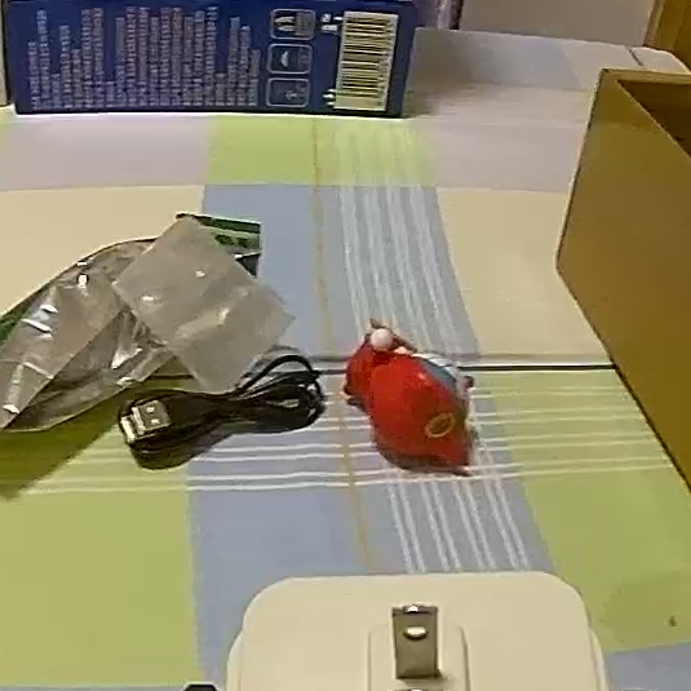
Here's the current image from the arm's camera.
Between the red toy and the small product box at x=165, y=49, the lens is nearest to the red toy.
Side to side, the width of the red toy is about 66 millimeters.
Between the small product box at x=165, y=49 and the red toy at x=417, y=399, the distance is 359 millimeters.
